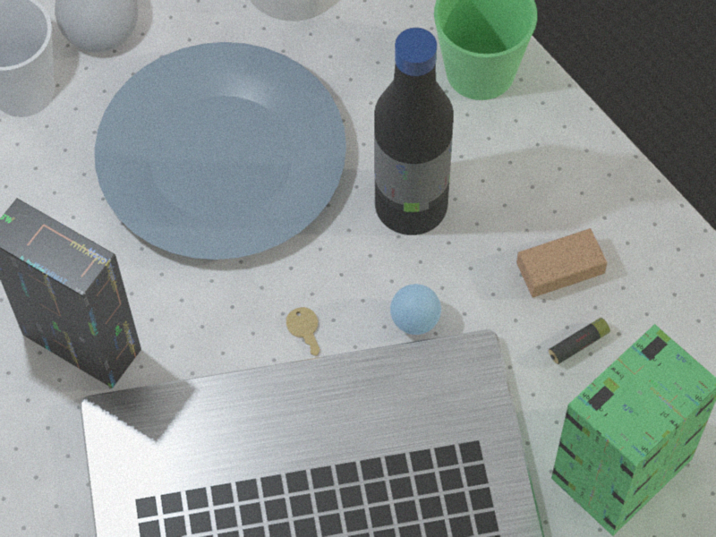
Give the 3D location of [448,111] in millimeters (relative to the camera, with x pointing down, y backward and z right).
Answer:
(-117, -1400, 68)

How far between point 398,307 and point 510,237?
12.5 centimetres

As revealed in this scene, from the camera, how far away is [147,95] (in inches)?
61.76

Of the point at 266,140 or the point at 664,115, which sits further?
the point at 664,115

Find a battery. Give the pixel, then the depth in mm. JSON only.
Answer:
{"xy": [579, 340], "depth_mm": 1462}

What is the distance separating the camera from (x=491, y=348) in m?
1.46

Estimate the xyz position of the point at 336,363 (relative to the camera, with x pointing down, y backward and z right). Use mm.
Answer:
(74, -1458, -16)

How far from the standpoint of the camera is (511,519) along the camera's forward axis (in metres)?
1.40

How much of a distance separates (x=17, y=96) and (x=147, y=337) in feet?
0.76

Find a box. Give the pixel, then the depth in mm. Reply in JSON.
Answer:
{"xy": [561, 262], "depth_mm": 1486}

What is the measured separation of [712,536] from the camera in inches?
55.27

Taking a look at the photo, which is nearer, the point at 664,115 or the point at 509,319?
the point at 509,319

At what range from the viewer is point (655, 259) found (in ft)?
4.95

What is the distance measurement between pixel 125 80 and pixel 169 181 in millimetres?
108

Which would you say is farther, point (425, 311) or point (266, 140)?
point (266, 140)

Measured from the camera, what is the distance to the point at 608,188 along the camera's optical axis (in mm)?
1539

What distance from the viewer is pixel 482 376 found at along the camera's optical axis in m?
1.45

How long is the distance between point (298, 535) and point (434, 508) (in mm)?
103

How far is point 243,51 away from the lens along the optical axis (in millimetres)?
1582
